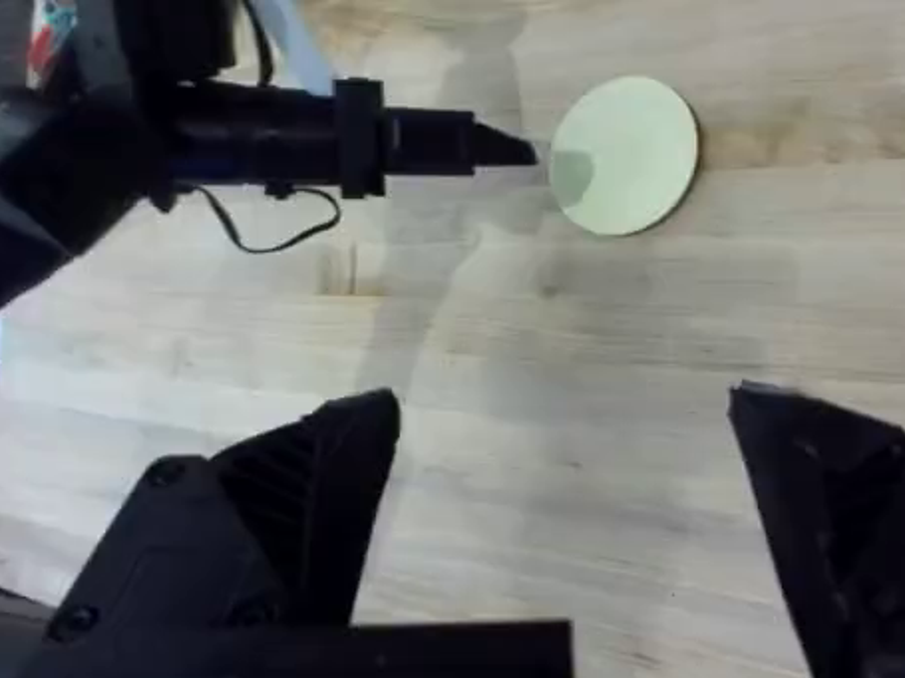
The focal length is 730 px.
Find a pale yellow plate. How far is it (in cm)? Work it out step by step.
Position in the image: (623, 146)
Edge pixels: (623, 78), (623, 233)
Size in the image = 233 − 78 = 155 px
Physical size ≈ 11.4 cm
Distance = focal length × physical size / size in the image = 730 × 11.4 / 155 = 53.7 cm
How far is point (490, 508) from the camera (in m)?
0.563
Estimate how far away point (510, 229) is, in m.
0.571
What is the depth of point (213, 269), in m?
0.736
